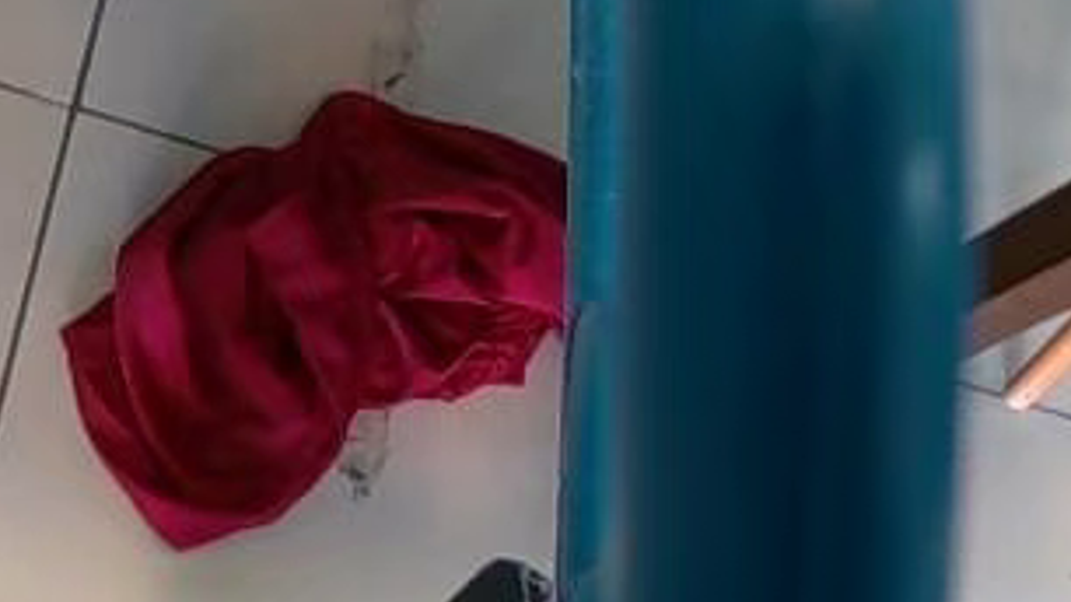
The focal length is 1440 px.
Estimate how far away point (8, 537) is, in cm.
71.4
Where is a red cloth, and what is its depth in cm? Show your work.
Pixel: (372, 264)
Endpoints: (242, 152), (384, 405)
Size in pixels = sqrt((384 - 242)^2 + (405 - 152)^2) = 290 px
True size ≈ 16.5 cm
Depth = focal length * true size / size in pixels = 1440 * 16.5 / 290 = 81.9 cm
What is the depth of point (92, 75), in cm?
82.0
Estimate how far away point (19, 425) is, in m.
0.734
